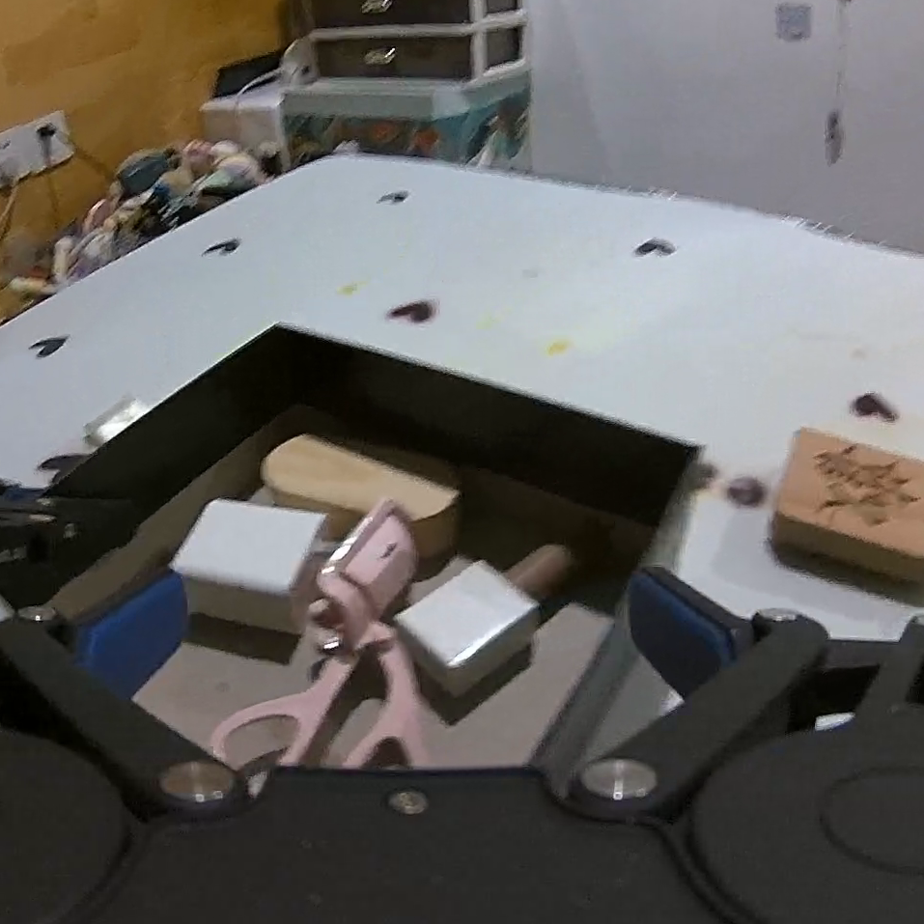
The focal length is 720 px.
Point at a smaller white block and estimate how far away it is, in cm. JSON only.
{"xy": [466, 625], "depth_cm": 23.4}
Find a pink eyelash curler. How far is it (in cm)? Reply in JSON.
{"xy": [351, 635], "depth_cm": 23.2}
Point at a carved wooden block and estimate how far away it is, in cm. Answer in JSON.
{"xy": [858, 515], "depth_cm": 25.4}
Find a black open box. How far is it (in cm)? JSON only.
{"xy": [477, 403], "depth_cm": 27.7}
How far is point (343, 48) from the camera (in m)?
1.135
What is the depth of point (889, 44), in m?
0.810
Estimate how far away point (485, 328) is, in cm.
44.2
